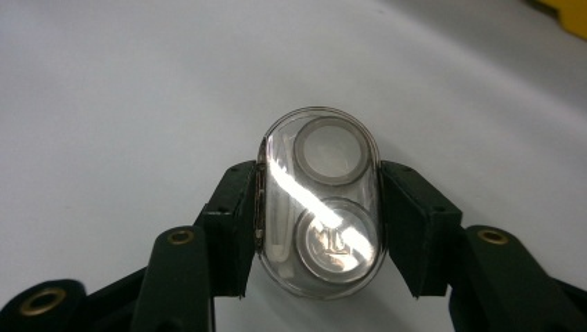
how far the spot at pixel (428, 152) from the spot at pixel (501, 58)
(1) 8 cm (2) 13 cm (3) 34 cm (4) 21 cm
(1) 8 cm
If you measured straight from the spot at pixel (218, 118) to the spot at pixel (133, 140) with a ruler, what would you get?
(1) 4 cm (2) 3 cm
(1) 4 cm
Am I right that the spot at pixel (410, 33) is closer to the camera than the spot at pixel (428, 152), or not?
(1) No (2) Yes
(1) No
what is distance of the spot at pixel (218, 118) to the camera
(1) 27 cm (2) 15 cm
(2) 15 cm
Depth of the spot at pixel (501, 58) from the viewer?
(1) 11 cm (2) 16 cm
(2) 16 cm
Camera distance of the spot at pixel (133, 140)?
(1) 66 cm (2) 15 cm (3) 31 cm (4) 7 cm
(2) 15 cm
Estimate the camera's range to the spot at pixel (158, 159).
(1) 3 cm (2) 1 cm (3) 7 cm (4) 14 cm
(4) 14 cm
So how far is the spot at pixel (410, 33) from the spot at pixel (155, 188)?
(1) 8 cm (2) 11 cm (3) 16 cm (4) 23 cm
(3) 16 cm
